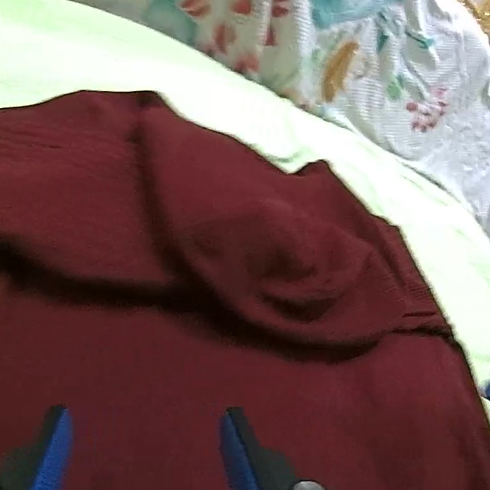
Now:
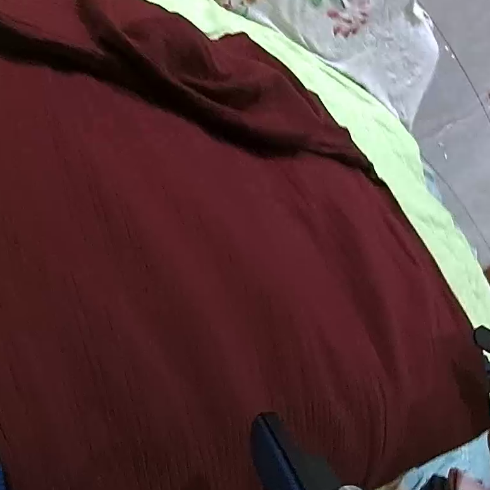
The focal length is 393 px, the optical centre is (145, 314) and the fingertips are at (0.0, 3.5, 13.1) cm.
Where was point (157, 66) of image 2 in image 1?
[233, 295]
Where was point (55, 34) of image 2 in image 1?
[107, 260]
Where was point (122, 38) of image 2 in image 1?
[192, 259]
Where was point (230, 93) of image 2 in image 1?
[315, 302]
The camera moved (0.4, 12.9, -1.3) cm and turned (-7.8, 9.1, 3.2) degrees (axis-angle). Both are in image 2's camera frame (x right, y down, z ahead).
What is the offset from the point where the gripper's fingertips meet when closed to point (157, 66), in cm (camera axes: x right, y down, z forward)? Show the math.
Same point in image 1: (233, 295)
Lens distortion: too large to triangulate
Depth ≈ 23.4 cm
Right of the camera ≈ 0.8 cm
Down from the camera ≈ -17.2 cm
From the fingertips = (right, down, depth) − fingertips = (0.8, -17.2, 23.4) − (0.0, 3.5, 13.1) = (0.8, -20.7, 10.3) cm
Between the fingers? no
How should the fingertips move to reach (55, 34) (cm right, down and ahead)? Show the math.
Same point in image 1: (107, 260)
Lens distortion: too large to triangulate
Depth ≈ 20.4 cm
Right of the camera ≈ -5.9 cm
Down from the camera ≈ -18.3 cm
From the fingertips = (right, down, depth) − fingertips = (-5.9, -18.3, 20.4) − (0.0, 3.5, 13.1) = (-5.9, -21.8, 7.3) cm
Between the fingers? no
